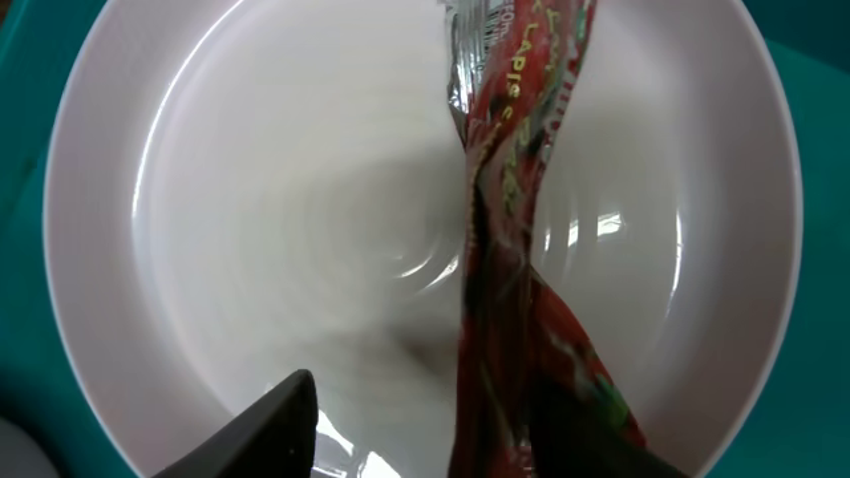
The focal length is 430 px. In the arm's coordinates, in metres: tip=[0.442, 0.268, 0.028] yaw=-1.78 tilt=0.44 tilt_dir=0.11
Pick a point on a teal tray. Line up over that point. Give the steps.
Teal tray: pixel (792, 442)
Spot straight below the gripper: (432, 365)
Gap right in the picture ≈ 0.091 m
Gap up in the picture ≈ -0.016 m
Picture right, in the arm's axes = (cos(yaw), sin(yaw)) = (cos(-1.78), sin(-1.78)) = (-0.208, -0.978)
Picture up, in the arm's axes = (-sin(yaw), cos(yaw)) = (0.978, -0.208)
Move = gap right × picture right + gap up × picture up = 0.091 × (-0.208, -0.978) + (-0.016) × (0.978, -0.208) = (-0.035, -0.086) m
Target = tip + move = (0.442, 0.268) + (-0.035, -0.086) = (0.407, 0.182) m
Length of the move = √((-0.035)² + (-0.086)²) = 0.093 m
Lined up to begin with (within 0.02 m)? 0.093 ≥ 0.02, so no
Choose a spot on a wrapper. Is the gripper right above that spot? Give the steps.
Wrapper: pixel (518, 39)
Spot straight below the gripper: (432, 365)
Gap right in the picture ≈ 0.020 m
Gap up in the picture ≈ 0.077 m
Picture right, in the arm's axes = (cos(yaw), sin(yaw)) = (cos(-1.78), sin(-1.78)) = (-0.208, -0.978)
Picture up, in the arm's axes = (-sin(yaw), cos(yaw)) = (0.978, -0.208)
Move = gap right × picture right + gap up × picture up = 0.020 × (-0.208, -0.978) + 0.077 × (0.978, -0.208) = (0.071, -0.036) m
Target = tip + move = (0.442, 0.268) + (0.071, -0.036) = (0.513, 0.232) m
Length of the move = √(0.071² + (-0.036)²) = 0.080 m
Lined up (within 0.02 m)? 0.080 ≥ 0.02, so no
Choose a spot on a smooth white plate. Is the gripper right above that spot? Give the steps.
Smooth white plate: pixel (255, 199)
Spot straight below the gripper: (432, 365)
Gap right in the picture ≈ -0.053 m
Gap up in the picture ≈ 0.045 m
Picture right, in the arm's axes = (cos(yaw), sin(yaw)) = (cos(-1.78), sin(-1.78)) = (-0.208, -0.978)
Picture up, in the arm's axes = (-sin(yaw), cos(yaw)) = (0.978, -0.208)
Move = gap right × picture right + gap up × picture up = -0.053 × (-0.208, -0.978) + 0.045 × (0.978, -0.208) = (0.055, 0.042) m
Target = tip + move = (0.442, 0.268) + (0.055, 0.042) = (0.497, 0.310) m
Length of the move = √(0.055² + 0.042²) = 0.069 m
Lined up (within 0.02 m)? 0.069 ≥ 0.02, so no
